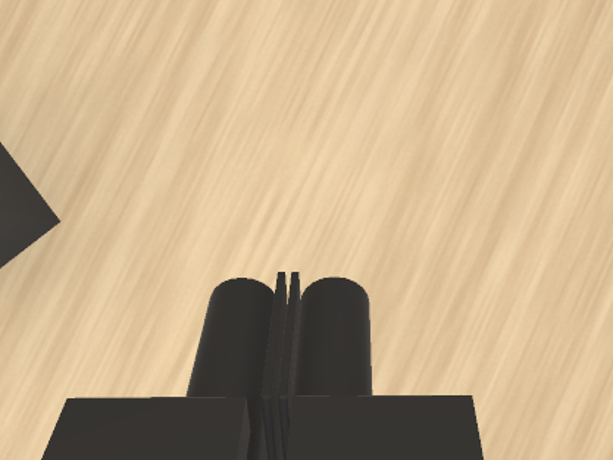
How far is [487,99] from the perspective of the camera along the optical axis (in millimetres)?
198

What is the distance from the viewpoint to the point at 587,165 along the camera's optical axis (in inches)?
7.67

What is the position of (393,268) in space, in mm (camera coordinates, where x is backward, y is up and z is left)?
(-197, -10, -23)

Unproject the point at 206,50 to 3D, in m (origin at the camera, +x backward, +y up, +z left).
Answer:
(-0.203, 0.049, 0.027)

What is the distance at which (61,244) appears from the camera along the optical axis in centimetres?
20.3

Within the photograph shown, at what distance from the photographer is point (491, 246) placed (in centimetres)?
19.5

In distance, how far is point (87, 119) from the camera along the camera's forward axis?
0.204 m

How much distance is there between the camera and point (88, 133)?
0.204 meters

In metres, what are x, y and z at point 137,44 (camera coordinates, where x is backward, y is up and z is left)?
(-0.205, 0.051, 0.046)

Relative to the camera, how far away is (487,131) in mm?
197

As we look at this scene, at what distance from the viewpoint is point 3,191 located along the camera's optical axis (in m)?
0.180

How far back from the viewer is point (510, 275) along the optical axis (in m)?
0.194
